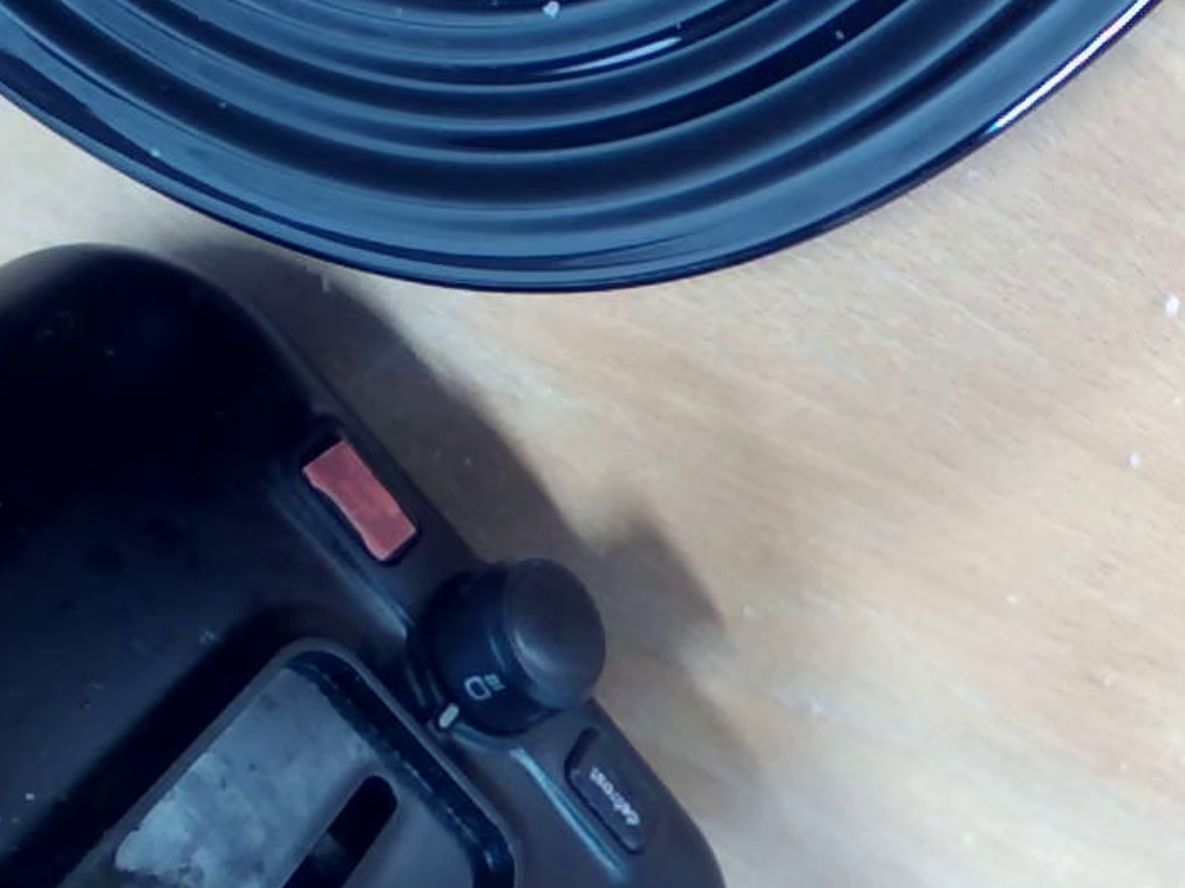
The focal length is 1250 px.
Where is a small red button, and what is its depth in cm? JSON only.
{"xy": [341, 475], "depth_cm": 24.3}
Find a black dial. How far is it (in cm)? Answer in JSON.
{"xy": [506, 639], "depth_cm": 24.1}
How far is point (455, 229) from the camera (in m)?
0.24
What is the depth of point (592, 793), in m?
0.27
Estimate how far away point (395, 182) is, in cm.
24.2
